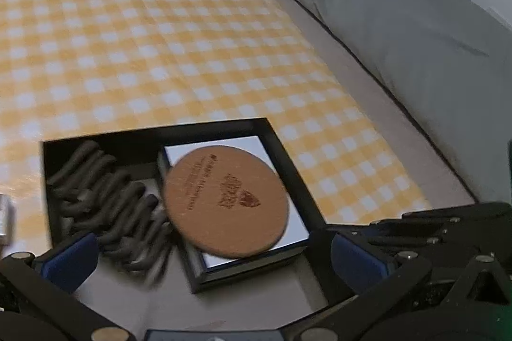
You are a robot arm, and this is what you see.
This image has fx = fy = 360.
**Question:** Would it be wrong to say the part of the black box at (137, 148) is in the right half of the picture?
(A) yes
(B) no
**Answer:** A

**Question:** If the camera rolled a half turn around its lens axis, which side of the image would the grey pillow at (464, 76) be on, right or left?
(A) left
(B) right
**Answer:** A

